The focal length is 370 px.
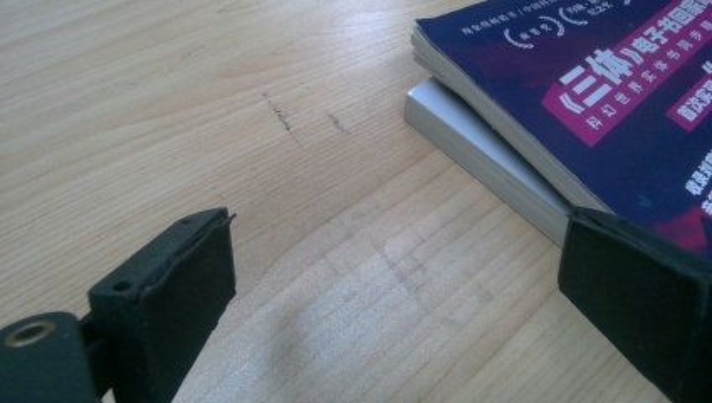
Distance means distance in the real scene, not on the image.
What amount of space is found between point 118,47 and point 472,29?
19.4 centimetres

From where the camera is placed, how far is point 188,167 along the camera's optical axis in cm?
16.4

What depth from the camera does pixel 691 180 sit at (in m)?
0.12

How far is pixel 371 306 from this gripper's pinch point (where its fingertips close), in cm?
3.6

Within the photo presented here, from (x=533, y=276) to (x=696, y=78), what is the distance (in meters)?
0.10

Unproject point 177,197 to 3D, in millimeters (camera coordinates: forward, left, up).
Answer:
(156, 77, 2)

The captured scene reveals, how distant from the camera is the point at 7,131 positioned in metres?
0.18

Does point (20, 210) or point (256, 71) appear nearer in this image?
point (20, 210)

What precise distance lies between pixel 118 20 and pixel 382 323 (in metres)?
0.23

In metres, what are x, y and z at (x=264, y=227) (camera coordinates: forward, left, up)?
(0.148, 0.038, -0.010)

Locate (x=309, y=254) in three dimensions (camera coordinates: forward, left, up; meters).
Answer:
(0.142, 0.018, -0.020)

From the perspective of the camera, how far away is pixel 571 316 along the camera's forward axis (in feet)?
0.42

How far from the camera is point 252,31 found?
21.2cm

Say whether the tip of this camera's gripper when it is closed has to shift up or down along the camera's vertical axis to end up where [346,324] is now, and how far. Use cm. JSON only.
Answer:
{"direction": "down", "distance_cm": 3.6}

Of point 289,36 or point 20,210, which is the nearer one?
point 20,210

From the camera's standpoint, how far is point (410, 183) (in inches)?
6.18

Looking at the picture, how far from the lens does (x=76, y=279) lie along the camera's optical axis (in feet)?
0.46

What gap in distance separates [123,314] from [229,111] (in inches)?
5.48

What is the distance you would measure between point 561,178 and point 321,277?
9.0 centimetres

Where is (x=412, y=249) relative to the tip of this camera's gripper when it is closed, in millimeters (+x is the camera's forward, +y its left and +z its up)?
(29, -12, -11)

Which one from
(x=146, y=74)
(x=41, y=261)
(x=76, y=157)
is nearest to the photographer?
(x=41, y=261)

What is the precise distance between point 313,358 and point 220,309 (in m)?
0.05

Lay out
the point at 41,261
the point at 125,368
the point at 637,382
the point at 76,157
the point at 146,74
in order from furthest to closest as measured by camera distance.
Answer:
the point at 146,74, the point at 76,157, the point at 41,261, the point at 637,382, the point at 125,368

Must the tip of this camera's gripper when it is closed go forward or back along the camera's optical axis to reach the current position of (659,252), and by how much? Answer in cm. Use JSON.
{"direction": "back", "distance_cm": 5.4}

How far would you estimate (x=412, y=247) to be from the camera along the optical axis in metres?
0.14

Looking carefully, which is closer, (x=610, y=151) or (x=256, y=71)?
(x=610, y=151)

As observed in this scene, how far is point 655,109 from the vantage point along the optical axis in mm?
131
